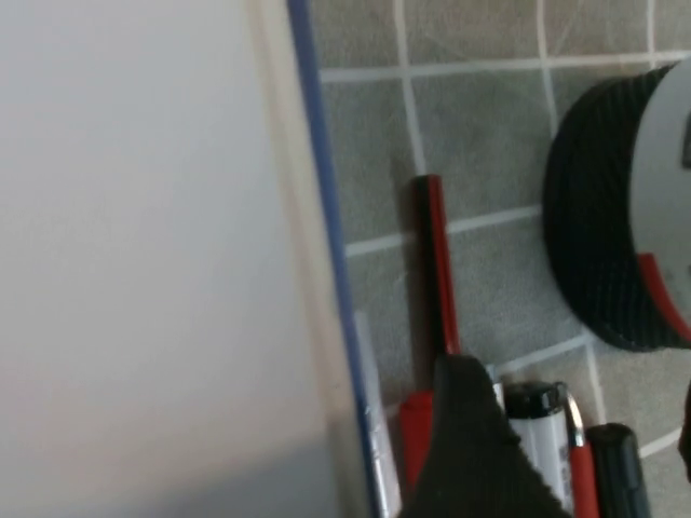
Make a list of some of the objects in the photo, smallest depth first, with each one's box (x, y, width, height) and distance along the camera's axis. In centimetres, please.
- red pen: [556, 382, 43, 136]; 17.1 cm
- black round container: [543, 67, 145, 285]; 17.1 cm

